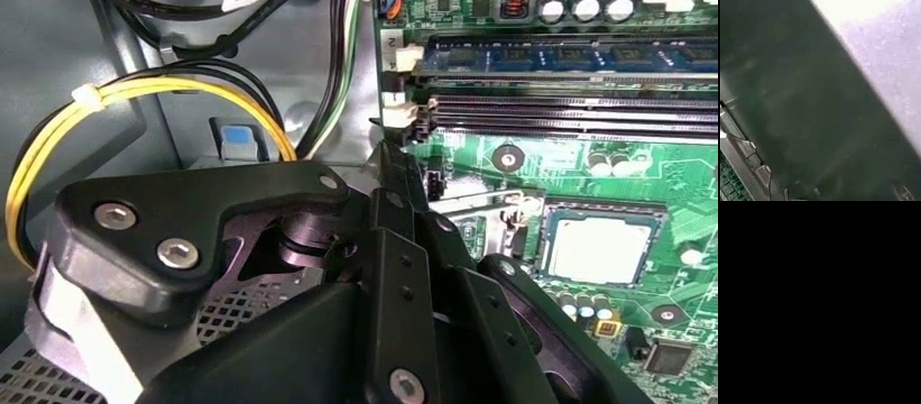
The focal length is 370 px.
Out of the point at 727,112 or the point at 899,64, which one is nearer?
the point at 899,64

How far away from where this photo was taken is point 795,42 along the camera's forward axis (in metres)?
0.072

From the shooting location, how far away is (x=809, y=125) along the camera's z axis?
0.093 meters

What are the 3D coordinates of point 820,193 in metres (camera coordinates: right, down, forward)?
(0.000, 0.031, 0.124)

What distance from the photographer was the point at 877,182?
7.6 centimetres

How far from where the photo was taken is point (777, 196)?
18.1 centimetres

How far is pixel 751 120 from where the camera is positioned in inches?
6.04

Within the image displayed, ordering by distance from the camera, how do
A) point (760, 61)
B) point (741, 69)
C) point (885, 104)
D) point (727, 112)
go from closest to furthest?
point (885, 104), point (760, 61), point (741, 69), point (727, 112)

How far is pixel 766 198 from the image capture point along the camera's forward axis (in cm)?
18.0

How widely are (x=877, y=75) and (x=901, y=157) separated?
0.015 meters

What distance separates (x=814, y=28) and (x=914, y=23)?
0.016 m

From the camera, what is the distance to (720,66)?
0.147 metres

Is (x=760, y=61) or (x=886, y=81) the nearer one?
(x=886, y=81)

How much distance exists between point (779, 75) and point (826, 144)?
20 millimetres

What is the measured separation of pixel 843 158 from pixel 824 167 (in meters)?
0.018

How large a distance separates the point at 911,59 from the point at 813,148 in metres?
0.048

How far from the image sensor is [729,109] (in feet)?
0.610

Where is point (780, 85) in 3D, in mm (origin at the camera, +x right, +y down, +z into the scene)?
(-10, -4, 95)

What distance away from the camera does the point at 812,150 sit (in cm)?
10.3

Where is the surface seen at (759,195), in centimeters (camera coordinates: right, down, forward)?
(-3.0, 4.6, 17.9)

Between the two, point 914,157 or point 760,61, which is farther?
point 760,61

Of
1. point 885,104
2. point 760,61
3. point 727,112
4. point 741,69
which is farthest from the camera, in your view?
point 727,112

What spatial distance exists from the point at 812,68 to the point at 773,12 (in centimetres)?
1.4
